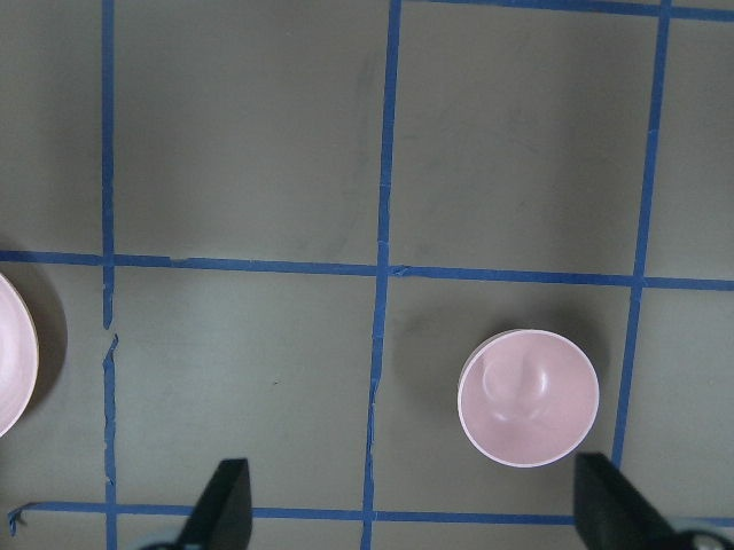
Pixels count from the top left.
point (6, 477) z-depth ... 19.5 inches
point (626, 32) distance from lens ... 18.1 inches
point (148, 422) camera range ... 19.4 inches
point (405, 410) distance to camera ... 19.7 inches
point (148, 422) / point (173, 270) distance ... 5.7 inches
depth at point (435, 306) ... 19.3 inches
viewer distance to point (154, 471) ... 19.7 inches
depth reading for point (173, 270) ... 18.8 inches
